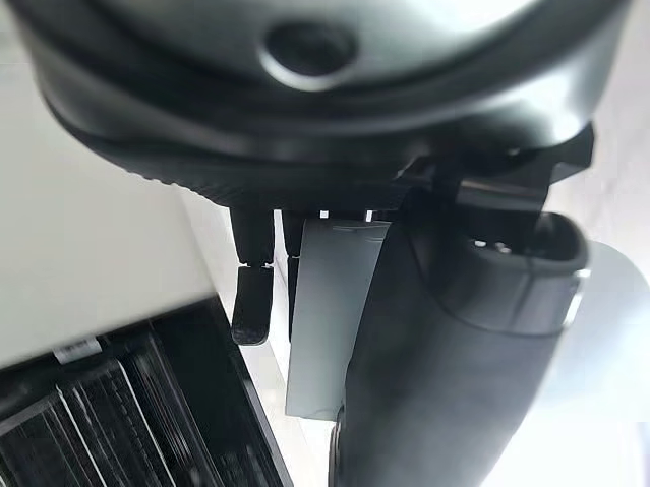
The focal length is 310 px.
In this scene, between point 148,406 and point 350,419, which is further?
point 148,406

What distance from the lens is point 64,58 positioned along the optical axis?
4.7cm

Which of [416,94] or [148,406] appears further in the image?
[148,406]

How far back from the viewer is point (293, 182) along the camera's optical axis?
0.07m

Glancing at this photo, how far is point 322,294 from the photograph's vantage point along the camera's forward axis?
0.10 metres

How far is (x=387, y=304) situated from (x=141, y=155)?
0.06m

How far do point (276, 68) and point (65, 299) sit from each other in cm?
54.9

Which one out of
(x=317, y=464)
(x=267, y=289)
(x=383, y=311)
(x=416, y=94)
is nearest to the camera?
(x=416, y=94)

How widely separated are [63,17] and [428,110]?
0.05 m

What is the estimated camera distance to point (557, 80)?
45 mm

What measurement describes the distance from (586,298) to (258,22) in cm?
11.5

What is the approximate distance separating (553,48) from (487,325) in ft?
0.15

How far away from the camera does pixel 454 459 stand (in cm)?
6.4

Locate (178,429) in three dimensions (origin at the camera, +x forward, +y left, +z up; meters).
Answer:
(0.480, 0.226, -0.289)

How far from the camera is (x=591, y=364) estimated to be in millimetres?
90

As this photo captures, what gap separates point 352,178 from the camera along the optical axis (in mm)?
64

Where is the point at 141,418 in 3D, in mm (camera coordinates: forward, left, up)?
(476, 279, -268)

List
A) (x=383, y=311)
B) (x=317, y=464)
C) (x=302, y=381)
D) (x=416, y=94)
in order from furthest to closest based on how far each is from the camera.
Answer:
(x=317, y=464)
(x=302, y=381)
(x=383, y=311)
(x=416, y=94)

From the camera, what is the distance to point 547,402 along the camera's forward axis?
83 mm

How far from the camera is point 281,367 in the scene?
448 mm

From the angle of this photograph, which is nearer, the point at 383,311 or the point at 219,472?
the point at 383,311

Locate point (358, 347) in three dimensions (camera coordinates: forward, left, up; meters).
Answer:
(0.081, -0.009, -0.028)

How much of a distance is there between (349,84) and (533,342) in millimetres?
55
